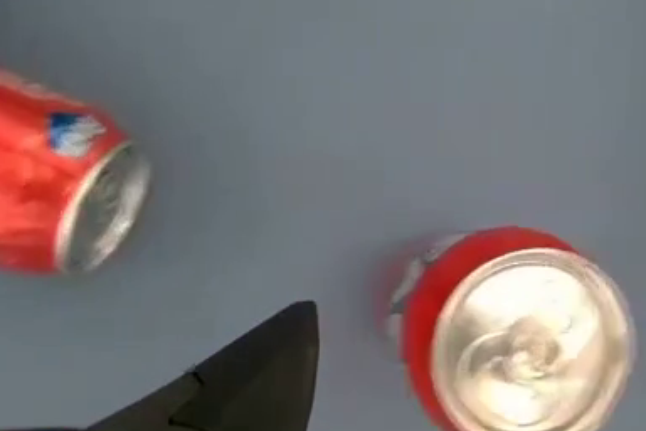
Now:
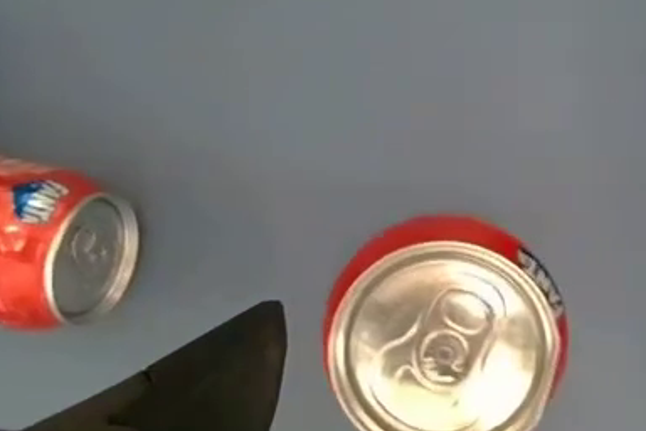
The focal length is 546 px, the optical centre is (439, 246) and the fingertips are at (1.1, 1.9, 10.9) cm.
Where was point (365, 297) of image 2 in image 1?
[472, 289]
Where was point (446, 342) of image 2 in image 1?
[533, 341]
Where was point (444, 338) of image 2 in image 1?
[532, 337]
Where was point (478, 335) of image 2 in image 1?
[560, 339]
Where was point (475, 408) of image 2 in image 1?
[550, 404]
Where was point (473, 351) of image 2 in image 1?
[554, 352]
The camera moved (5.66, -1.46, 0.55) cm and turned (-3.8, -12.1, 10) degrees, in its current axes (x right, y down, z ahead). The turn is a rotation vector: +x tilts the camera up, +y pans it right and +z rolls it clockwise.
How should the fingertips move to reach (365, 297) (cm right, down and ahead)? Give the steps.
Same point in image 1: (472, 289)
Lens distortion: small
Without the rotation = (472, 289) rotated by (3.8, 12.1, -10) degrees = (594, 237)
Shift in x = 594 - 365 = 229 px
Pixels from centre = 594 - 439 = 155 px
Depth = (focal length · move right - pixels from centre · move ahead) / shift = (546 · 5.66 - 155 · 0.55) / 229 = (3090.36 - 85.25) / 229 = 3005.11 / 229 = 13.1 cm
Right of the camera = (x - centre x) · depth / focal length = (365 - 439) · 13.1 / 546 = -1.8 cm
Down from the camera = (y - centre y) · depth / focal length = (297 - 246) · 13.1 / 546 = 1.2 cm
From the fingertips = (right, down, depth) - fingertips = (-1.8, 1.2, 13.1) - (1.1, 1.9, 10.9) = (-2.9, -0.7, 2.2) cm
Between the fingers? no
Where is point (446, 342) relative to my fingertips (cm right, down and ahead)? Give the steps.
Same point in image 1: (533, 341)
Lens distortion: small
Without the rotation = (533, 341) rotated by (3.8, 12.1, -10) degrees = (669, 280)
Shift in x = 669 - 446 = 223 px
Pixels from centre = 669 - 439 = 230 px
Depth = (focal length · move right - pixels from centre · move ahead) / shift = (546 · 5.66 - 230 · 0.55) / 223 = (3090.36 - 126.5) / 223 = 2963.86 / 223 = 13.3 cm
Right of the camera = (x - centre x) · depth / focal length = (446 - 439) · 13.3 / 546 = 0.2 cm
Down from the camera = (y - centre y) · depth / focal length = (342 - 246) · 13.3 / 546 = 2.3 cm
From the fingertips = (right, down, depth) - fingertips = (0.2, 2.3, 13.3) - (1.1, 1.9, 10.9) = (-0.9, 0.4, 2.4) cm
Between the fingers? no
